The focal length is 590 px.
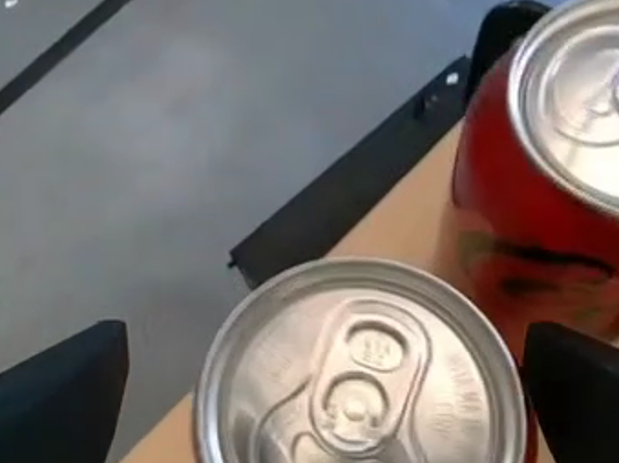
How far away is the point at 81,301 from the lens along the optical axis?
4.160ft

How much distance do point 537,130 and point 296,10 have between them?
1.53m

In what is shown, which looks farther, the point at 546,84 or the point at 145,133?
the point at 145,133

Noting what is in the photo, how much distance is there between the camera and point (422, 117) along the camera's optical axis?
0.84 meters

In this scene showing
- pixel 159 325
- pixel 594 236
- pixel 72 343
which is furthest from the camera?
pixel 159 325

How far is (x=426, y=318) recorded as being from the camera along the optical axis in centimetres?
10.1

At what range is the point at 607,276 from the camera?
0.12 m

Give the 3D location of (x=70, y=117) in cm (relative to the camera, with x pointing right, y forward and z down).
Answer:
(-61.3, 146.6, -29.2)

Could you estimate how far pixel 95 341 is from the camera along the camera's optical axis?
91 millimetres

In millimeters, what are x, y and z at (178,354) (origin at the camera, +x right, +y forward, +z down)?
(-278, 1214, 259)

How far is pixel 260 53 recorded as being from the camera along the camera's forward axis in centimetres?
150.0

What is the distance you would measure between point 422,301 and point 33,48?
5.704 feet

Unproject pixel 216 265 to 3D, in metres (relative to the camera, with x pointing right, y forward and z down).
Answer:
(-0.207, 1.286, 0.075)

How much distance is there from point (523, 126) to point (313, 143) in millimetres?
1285

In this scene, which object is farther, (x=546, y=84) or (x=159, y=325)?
(x=159, y=325)

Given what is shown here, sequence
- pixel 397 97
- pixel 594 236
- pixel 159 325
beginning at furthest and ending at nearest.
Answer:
pixel 397 97 > pixel 159 325 > pixel 594 236

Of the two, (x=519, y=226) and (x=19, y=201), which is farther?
(x=19, y=201)

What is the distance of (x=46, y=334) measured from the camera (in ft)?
4.08

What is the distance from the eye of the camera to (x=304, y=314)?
10.3 centimetres

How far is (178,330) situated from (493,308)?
3.717 ft

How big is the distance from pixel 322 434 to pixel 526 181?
0.07 metres

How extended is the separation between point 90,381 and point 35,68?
168.6cm

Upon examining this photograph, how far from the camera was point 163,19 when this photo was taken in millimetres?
1571
